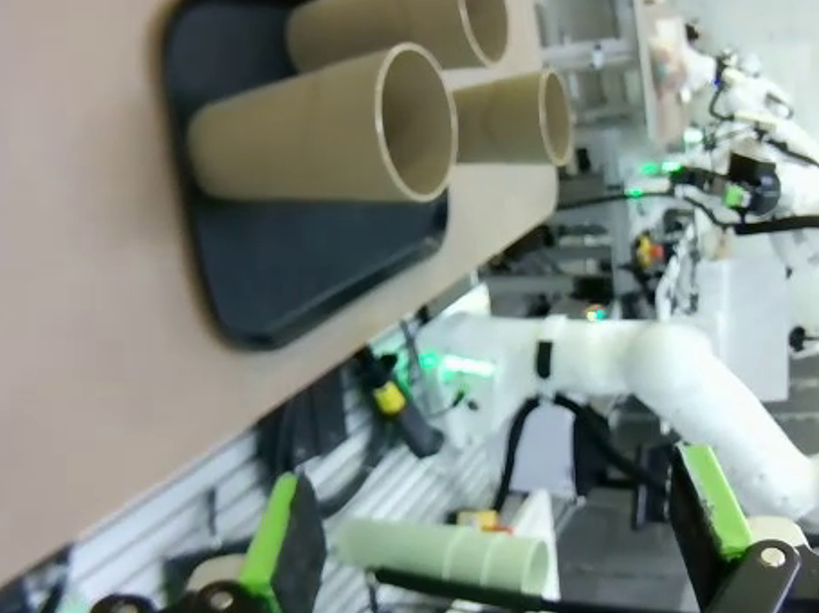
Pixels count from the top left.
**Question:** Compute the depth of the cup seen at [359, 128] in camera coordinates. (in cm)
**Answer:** Approximately 32.1 cm.

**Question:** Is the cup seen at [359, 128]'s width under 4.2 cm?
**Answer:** no

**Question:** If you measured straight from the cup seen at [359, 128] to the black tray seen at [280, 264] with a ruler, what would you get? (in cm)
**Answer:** Close to 19.6 cm.

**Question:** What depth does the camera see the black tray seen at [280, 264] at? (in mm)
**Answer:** The camera is 484 mm from the black tray seen at [280, 264].

